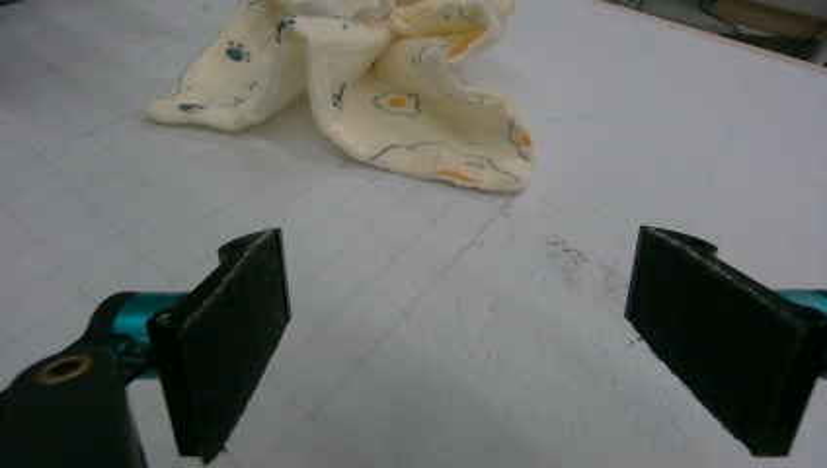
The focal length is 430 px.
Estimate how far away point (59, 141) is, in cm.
21.6
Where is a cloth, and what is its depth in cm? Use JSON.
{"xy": [359, 53], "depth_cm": 22.0}
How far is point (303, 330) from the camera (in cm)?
15.4
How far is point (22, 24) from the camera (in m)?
0.297
